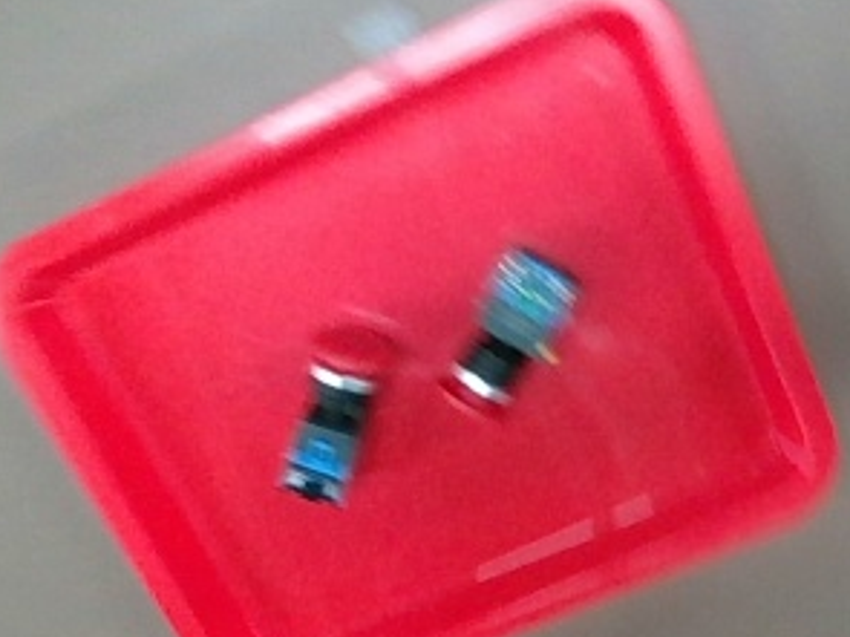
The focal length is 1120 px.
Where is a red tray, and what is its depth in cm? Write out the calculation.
Pixel: (548, 122)
Edges: (110, 518), (747, 209)
Apparent size = √((747 - 110)² + (518 - 209)²) = 708 px
Physical size ≈ 32.7 cm
Distance = focal length · physical size / apparent size = 1120 · 32.7 / 708 = 51.7 cm
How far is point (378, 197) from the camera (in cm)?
51.1
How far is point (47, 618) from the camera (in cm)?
58.4
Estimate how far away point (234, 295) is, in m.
0.525
